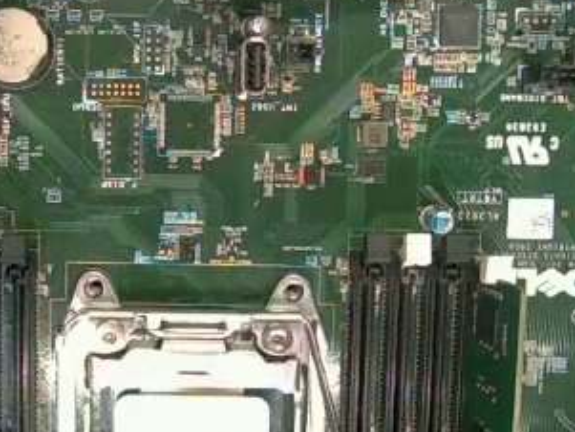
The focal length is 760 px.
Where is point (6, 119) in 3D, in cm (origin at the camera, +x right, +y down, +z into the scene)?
(-7.9, -2.7, 20.3)

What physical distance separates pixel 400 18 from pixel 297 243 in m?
0.070

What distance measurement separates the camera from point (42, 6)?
0.662ft

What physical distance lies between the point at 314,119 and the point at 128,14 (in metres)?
0.060

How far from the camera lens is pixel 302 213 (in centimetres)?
21.8

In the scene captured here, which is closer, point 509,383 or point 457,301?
point 509,383

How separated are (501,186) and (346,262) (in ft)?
0.161

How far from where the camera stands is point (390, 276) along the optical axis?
218mm

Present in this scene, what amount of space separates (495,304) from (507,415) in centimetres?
2.8

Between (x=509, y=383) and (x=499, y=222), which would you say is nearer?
(x=509, y=383)

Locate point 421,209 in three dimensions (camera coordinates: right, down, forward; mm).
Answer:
(37, -2, 223)

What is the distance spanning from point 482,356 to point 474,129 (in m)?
0.063

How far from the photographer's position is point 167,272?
0.214 meters

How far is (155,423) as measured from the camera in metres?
0.209

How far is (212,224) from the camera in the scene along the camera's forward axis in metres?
0.215

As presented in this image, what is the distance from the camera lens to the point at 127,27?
20.6cm

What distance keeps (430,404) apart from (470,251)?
0.049 m

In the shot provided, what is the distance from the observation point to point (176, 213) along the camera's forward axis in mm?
213

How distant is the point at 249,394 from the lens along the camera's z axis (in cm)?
21.5

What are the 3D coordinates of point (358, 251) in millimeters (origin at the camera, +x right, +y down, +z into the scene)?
(19, 10, 220)

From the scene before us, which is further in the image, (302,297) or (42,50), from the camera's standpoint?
(302,297)
